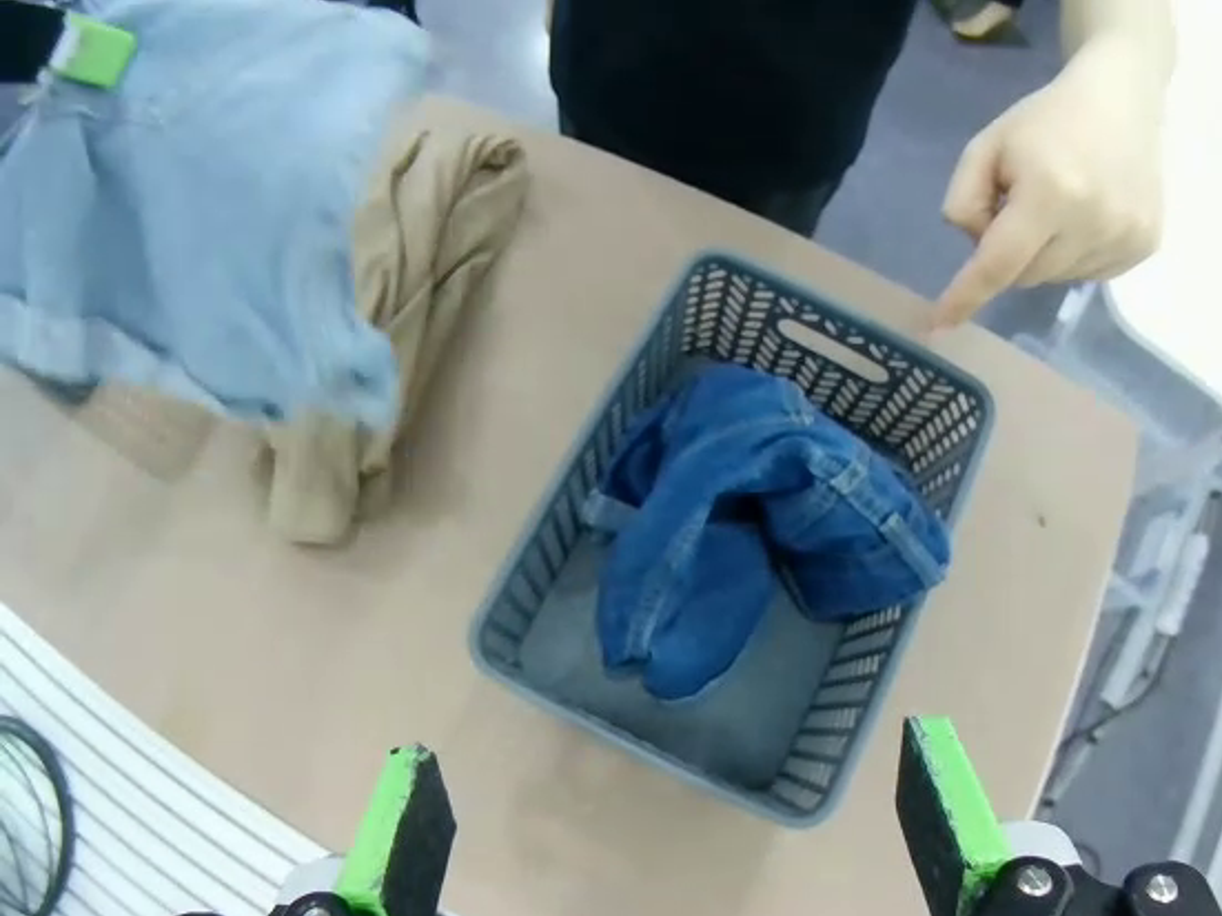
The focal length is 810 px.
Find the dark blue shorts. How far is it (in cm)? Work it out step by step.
Position in the image: (744, 540)
Edge pixels: (598, 573), (881, 452)
Size in pixels = √((881 - 598)² + (573 - 452)²) = 308 px
Real size ≈ 17.5 cm
Depth = focal length × real size / size in pixels = 810 × 17.5 / 308 = 46.0 cm
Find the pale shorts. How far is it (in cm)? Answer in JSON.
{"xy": [202, 207], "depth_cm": 23.0}
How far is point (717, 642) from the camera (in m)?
0.486
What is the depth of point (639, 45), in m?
0.627
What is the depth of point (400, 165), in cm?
57.8
